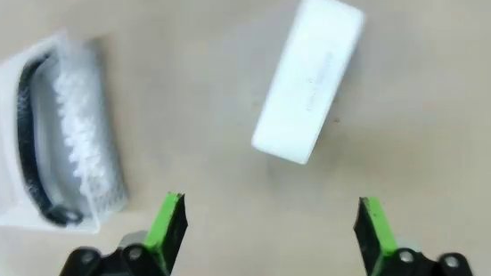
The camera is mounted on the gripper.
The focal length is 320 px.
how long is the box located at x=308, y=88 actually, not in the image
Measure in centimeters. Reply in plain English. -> At its longest, the box located at x=308, y=88 measures roughly 12.8cm.
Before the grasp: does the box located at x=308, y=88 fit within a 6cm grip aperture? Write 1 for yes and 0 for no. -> 1
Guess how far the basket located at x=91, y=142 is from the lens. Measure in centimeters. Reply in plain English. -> Seen from the camera, the basket located at x=91, y=142 lies at a depth of 32.6cm.
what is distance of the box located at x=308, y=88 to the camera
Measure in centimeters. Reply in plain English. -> The estimated depth of the box located at x=308, y=88 from the camera is 23.7cm.
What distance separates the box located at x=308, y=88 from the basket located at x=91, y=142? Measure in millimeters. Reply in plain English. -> The actual distance between the box located at x=308, y=88 and the basket located at x=91, y=142 is close to 243mm.
